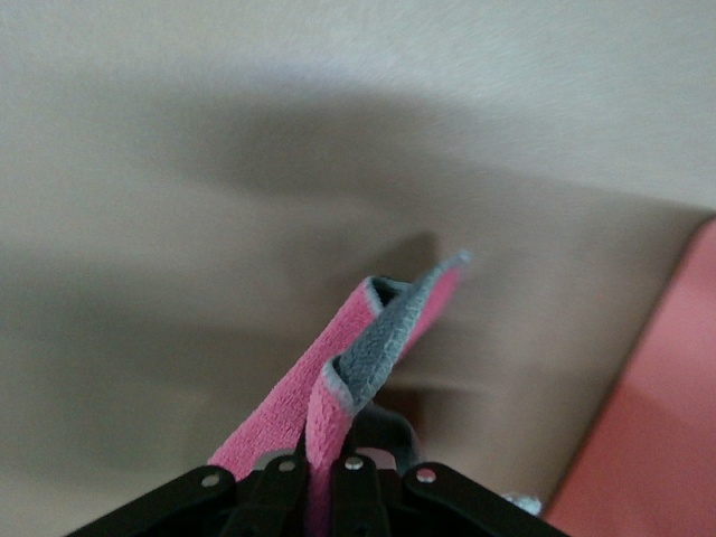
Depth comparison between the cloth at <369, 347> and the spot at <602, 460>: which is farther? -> The spot at <602, 460>
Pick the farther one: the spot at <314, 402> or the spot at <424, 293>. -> The spot at <424, 293>
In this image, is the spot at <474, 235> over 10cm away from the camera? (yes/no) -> Yes
